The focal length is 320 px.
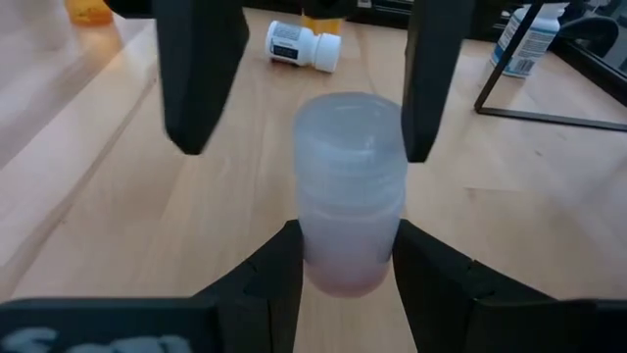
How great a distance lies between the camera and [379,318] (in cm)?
14.6

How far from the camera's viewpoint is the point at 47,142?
0.195 meters

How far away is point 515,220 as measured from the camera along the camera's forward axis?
204mm

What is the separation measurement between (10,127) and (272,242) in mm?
219

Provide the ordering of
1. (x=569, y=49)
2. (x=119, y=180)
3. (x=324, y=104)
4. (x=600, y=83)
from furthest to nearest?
(x=569, y=49) > (x=600, y=83) > (x=119, y=180) > (x=324, y=104)

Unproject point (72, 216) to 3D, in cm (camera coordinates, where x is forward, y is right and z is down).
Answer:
(16.1, -12.4, 1.9)

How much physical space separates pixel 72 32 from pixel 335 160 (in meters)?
0.355

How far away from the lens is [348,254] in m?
0.095

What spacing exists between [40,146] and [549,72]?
0.527 meters

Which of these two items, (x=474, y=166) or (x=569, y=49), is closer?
(x=474, y=166)

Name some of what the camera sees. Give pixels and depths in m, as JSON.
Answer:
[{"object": "frosted white medicine bottle", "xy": [350, 168], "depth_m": 0.079}]

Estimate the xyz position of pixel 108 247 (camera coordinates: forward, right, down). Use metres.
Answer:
(0.152, -0.099, 0.033)

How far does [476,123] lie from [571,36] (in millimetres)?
305

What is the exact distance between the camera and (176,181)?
7.37 inches

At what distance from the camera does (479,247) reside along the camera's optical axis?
18.4cm

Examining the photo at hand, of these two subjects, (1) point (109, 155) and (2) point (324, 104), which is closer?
(2) point (324, 104)

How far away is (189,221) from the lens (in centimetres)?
16.9

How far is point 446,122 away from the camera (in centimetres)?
27.9
